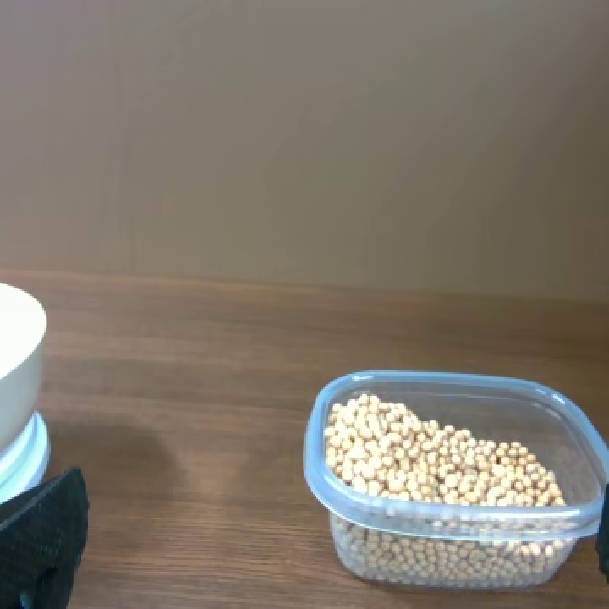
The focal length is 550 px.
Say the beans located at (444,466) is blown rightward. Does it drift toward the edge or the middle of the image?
the edge
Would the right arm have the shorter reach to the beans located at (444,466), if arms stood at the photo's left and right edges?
yes
